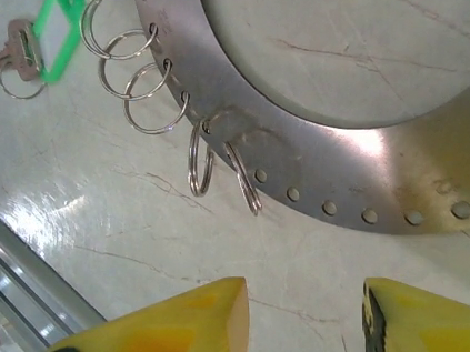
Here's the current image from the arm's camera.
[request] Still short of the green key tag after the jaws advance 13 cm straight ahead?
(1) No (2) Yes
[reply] 1
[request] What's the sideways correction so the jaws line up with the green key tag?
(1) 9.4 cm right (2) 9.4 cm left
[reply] 2
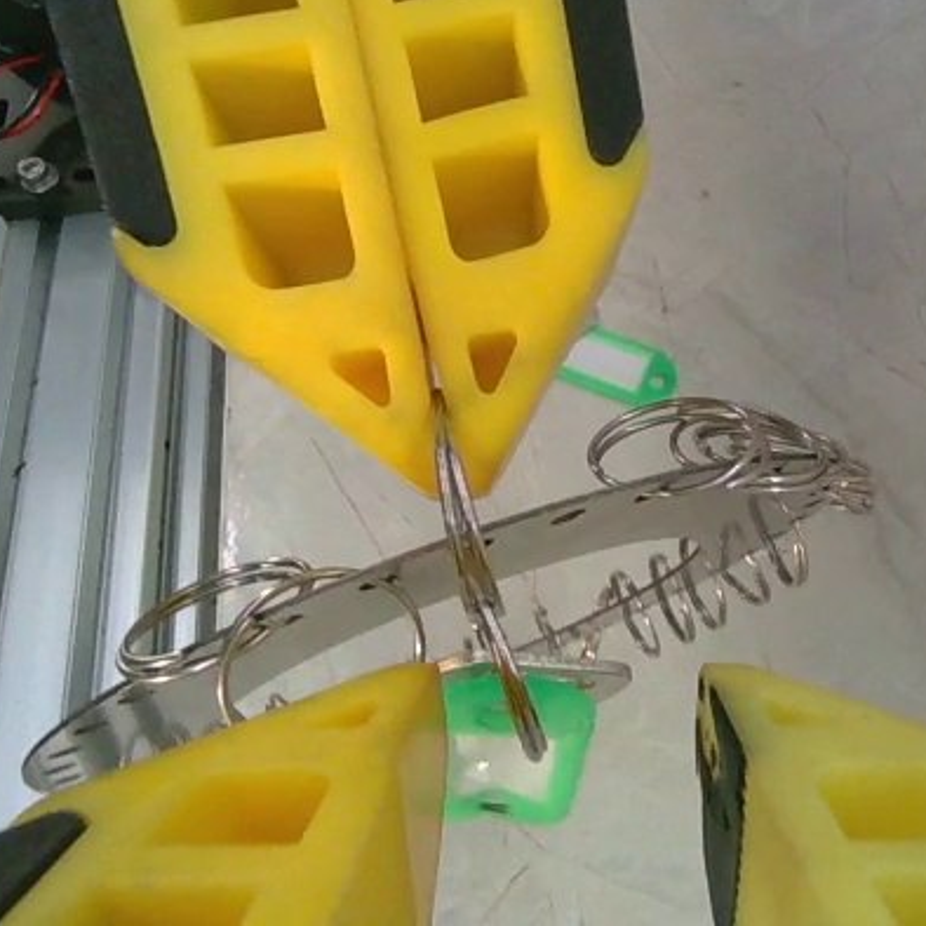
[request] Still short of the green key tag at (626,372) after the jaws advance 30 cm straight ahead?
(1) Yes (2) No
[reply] 2
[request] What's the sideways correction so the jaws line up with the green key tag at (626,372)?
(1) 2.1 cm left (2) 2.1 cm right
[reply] 2
